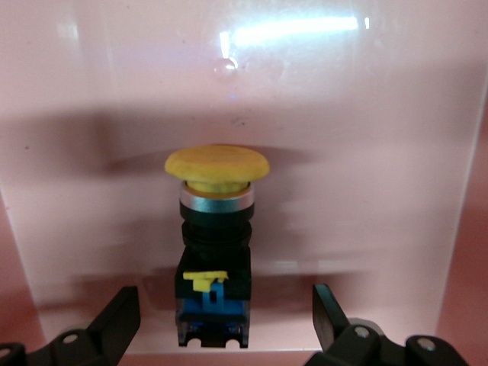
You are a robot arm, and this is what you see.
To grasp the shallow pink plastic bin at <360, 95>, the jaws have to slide right.
